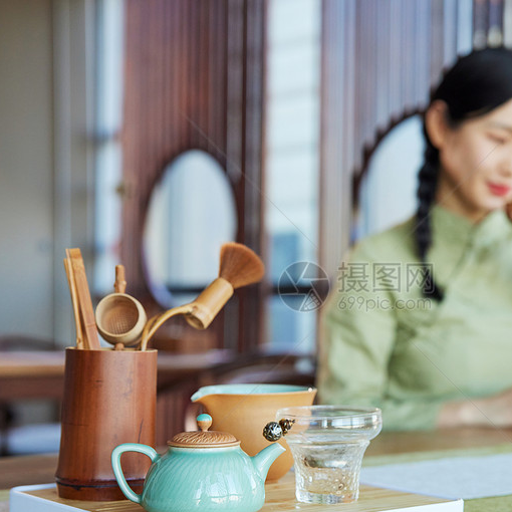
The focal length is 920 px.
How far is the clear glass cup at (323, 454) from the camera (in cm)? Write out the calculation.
Edges: (276, 421), (382, 421)
Physical span across the view ≈ 8.1 cm
Span in the image = 382 - 276 = 106 px
Distance = focal length * physical span / span in the image = 920 * 8.1 / 106 = 70.3 cm
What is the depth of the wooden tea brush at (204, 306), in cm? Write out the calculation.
Edges: (141, 350), (246, 245)
Physical span across the view ≈ 12.1 cm
Span in the image = sqrt((246 - 141)^2 + (350 - 245)^2) = 148 px
Distance = focal length * physical span / span in the image = 920 * 12.1 / 148 = 75.2 cm
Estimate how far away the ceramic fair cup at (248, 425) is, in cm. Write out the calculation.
Edges: (190, 397), (315, 397)
Physical span across the view ≈ 10.1 cm
Span in the image = 315 - 190 = 125 px
Distance = focal length * physical span / span in the image = 920 * 10.1 / 125 = 74.3 cm
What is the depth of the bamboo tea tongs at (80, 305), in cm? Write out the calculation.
Edges: (73, 248), (89, 349)
Physical span across the view ≈ 8.1 cm
Span in the image = sqrt((89 - 73)^2 + (349 - 248)^2) = 102 px
Distance = focal length * physical span / span in the image = 920 * 8.1 / 102 = 73.1 cm
